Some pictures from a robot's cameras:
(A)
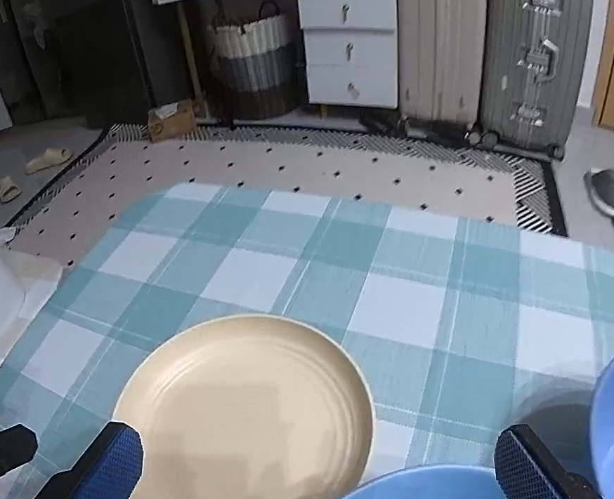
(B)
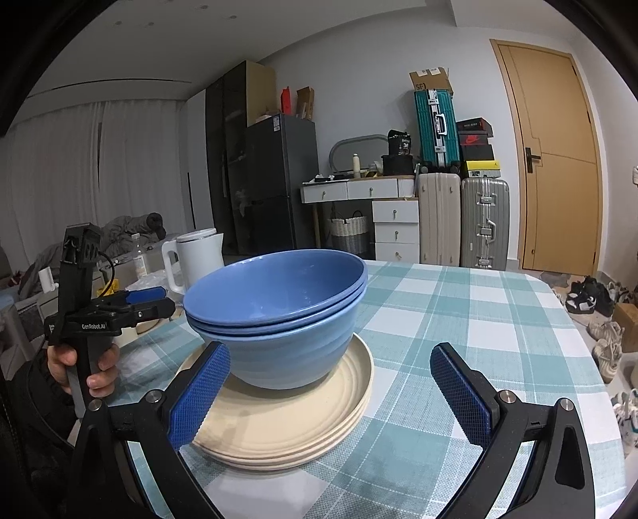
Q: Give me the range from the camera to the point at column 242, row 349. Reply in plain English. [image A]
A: 38 centimetres.
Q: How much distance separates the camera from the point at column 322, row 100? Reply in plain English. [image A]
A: I'd say 181 centimetres.
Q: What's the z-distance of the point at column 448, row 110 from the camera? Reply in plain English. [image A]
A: Depth: 162 centimetres.
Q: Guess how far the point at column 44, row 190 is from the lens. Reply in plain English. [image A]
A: It's roughly 171 centimetres from the lens.
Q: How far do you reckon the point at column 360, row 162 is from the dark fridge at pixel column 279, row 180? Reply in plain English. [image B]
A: Close to 82 centimetres.
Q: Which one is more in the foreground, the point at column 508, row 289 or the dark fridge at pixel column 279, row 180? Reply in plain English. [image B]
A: The point at column 508, row 289, I think.
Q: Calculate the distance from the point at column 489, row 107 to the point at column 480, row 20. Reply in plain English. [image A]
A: The distance is about 37 centimetres.
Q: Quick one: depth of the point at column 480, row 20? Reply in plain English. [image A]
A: The point at column 480, row 20 sits about 133 centimetres away.
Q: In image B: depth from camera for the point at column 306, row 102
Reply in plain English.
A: Around 229 centimetres.
